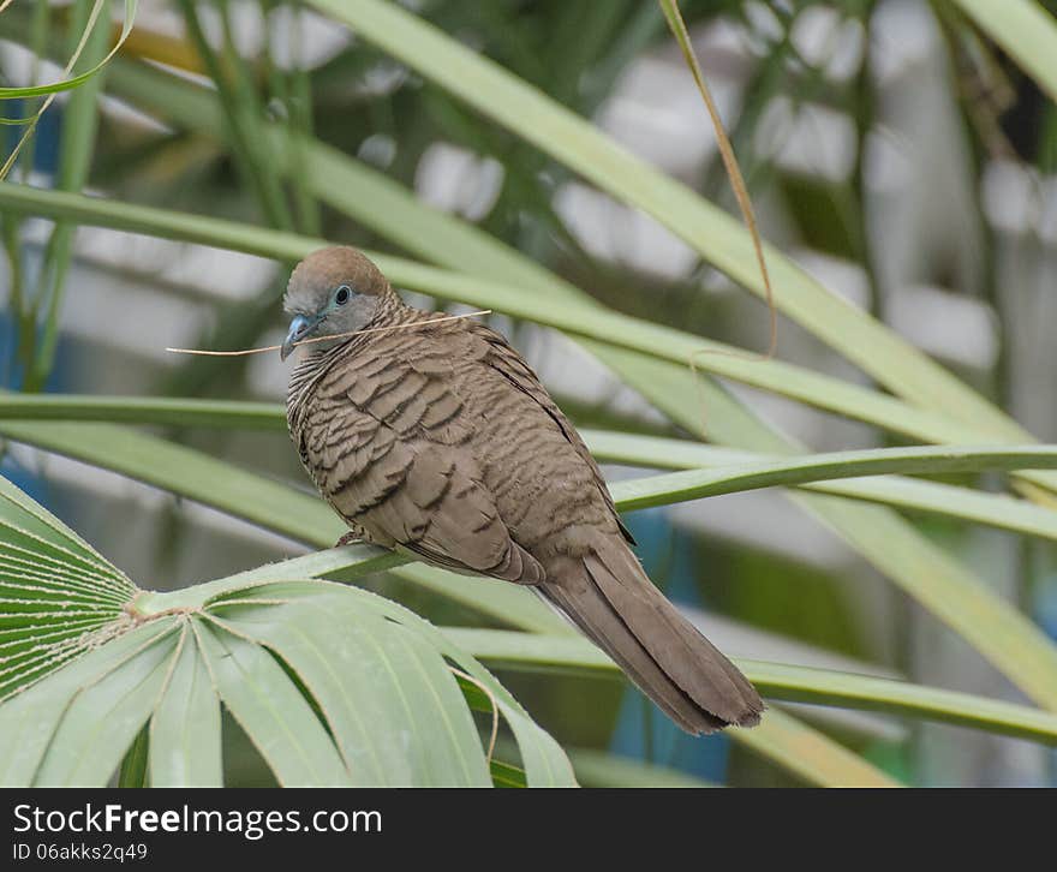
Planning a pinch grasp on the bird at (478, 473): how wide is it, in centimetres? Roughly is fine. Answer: 7
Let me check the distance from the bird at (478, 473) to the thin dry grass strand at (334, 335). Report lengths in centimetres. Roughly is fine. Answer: 8
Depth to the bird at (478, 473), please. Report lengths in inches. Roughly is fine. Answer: 23
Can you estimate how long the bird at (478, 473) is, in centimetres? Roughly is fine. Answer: 20
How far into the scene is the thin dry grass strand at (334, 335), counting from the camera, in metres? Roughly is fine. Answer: 0.64
